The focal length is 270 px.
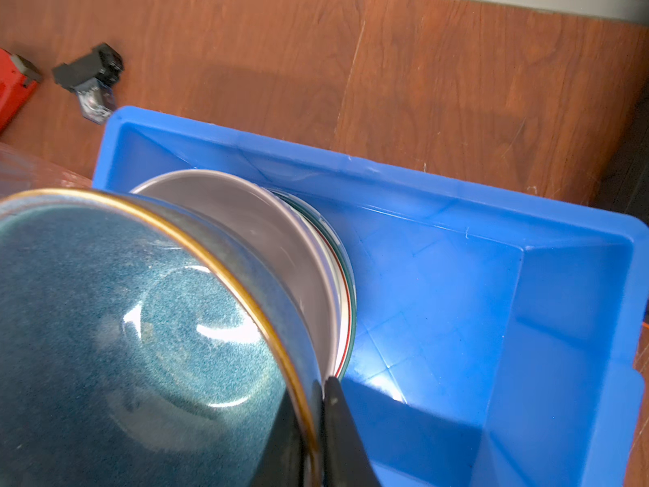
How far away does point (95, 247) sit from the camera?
10.1 cm

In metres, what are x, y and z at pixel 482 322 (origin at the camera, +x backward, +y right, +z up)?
(-0.255, 0.142, -0.067)

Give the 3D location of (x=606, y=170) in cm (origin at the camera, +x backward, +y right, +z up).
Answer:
(-24.7, 24.4, 6.0)

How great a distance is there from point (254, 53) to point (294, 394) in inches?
13.07

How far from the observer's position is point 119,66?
30.7cm

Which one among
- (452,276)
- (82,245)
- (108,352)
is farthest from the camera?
(452,276)

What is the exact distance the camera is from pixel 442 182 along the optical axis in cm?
17.2

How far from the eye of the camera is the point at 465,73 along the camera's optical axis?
272 mm

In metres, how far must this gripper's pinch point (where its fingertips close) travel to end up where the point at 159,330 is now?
0.084

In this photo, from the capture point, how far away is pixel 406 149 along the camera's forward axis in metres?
0.274

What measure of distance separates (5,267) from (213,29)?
0.319m

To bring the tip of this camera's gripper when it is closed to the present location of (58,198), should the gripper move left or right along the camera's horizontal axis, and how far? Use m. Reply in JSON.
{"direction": "left", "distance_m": 0.066}

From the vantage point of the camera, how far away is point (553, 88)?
0.263 m

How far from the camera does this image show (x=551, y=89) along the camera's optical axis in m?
0.263

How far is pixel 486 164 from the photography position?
26.6 cm

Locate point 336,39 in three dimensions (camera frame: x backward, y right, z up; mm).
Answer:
(-286, 12, 203)

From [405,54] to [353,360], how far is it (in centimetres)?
29.0

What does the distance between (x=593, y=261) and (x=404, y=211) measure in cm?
12.4

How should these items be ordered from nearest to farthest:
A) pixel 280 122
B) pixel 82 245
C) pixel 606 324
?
pixel 82 245 < pixel 606 324 < pixel 280 122

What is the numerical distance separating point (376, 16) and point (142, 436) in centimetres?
37.3

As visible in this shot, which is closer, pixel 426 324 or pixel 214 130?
pixel 214 130

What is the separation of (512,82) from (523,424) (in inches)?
10.87

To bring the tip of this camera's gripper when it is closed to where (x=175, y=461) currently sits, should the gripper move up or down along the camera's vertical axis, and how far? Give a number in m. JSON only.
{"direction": "down", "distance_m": 0.044}

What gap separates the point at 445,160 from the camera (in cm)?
27.0

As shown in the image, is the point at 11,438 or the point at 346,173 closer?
the point at 11,438

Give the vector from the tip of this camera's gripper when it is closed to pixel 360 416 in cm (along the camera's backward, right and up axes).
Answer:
(-16.8, 3.9, -10.5)

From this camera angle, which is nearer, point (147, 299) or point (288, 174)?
point (147, 299)
